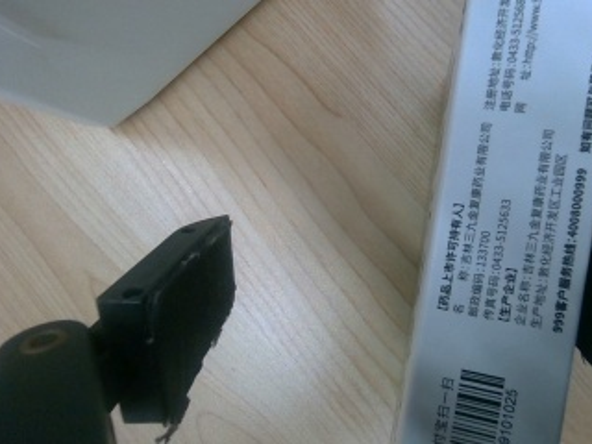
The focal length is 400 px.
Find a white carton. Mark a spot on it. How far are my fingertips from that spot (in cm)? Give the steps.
Where the fingertips would meet: pixel (380, 245), depth ≈ 11.2 cm
White carton: pixel (517, 182), depth ≈ 8.4 cm
Forward = object depth − fingertip depth = 8.4 − 11.2 = -2.8 cm
Right of the fingertips ≈ 2.7 cm
Down from the fingertips ≈ -1.5 cm
Total distance = √(forward² + right² + down²) = √((-2.8)² + 2.7² + (-1.5)²) = 4.2 cm
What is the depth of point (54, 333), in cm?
6.3
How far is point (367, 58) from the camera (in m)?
0.17
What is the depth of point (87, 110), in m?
0.15
